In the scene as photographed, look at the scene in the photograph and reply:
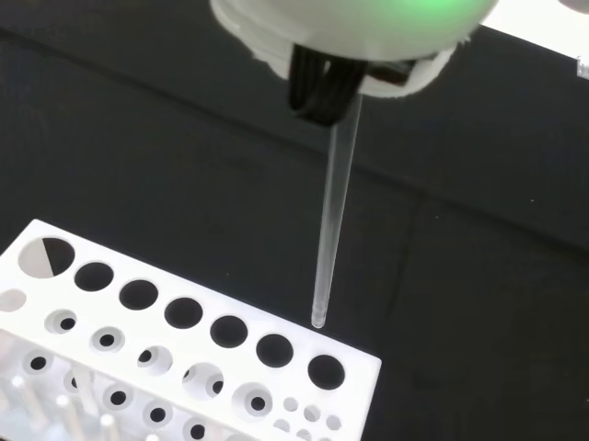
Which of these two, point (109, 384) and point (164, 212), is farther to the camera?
point (164, 212)

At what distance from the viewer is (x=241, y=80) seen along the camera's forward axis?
62.0 cm

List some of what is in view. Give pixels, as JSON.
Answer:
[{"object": "glass rod", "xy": [333, 216]}]

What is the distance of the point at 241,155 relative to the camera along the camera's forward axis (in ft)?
1.802

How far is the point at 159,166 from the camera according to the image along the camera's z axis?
1.716ft

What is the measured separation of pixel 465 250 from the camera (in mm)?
526

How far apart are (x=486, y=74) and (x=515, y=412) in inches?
17.29

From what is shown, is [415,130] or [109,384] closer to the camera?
[109,384]

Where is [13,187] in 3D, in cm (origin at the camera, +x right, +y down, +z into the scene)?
(-24.0, -2.8, 47.9)

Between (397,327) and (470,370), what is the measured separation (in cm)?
6.5

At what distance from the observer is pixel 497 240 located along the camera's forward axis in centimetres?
54.1

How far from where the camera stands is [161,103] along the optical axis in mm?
575

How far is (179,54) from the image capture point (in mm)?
628

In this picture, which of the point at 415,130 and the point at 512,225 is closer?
the point at 512,225

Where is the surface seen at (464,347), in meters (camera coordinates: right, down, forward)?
(0.136, 0.103, 0.461)

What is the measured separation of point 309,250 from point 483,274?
0.526 feet

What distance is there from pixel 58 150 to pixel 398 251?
321mm

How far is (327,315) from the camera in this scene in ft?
1.497
